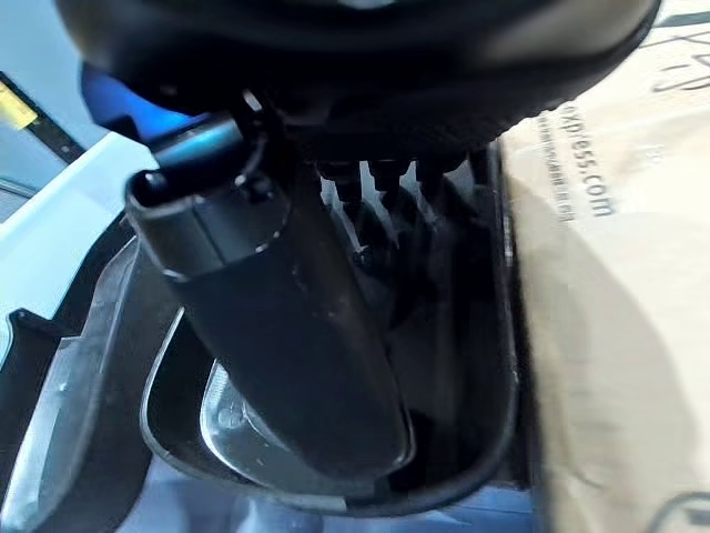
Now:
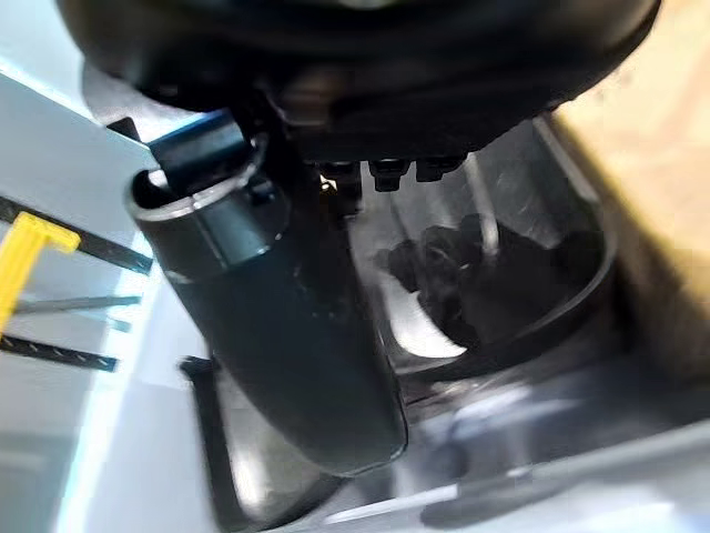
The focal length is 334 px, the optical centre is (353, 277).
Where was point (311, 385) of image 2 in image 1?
on the gripper
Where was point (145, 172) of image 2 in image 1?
on the gripper
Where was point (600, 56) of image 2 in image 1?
on the gripper
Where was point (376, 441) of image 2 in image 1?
on the gripper
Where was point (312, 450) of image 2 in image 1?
on the gripper
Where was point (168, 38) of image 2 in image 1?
on the gripper
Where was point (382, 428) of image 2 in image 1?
on the gripper
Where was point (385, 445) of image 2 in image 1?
on the gripper
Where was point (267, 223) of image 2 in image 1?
on the gripper
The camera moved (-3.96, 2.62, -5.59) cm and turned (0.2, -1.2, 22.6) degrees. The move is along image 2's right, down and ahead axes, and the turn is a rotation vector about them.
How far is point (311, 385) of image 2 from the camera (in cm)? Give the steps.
Same point in image 1: it moves with the camera, so can't triangulate
Depth ~ 6.7 cm
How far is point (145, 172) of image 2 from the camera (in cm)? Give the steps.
Same point in image 1: it moves with the camera, so can't triangulate
Depth ~ 5.3 cm
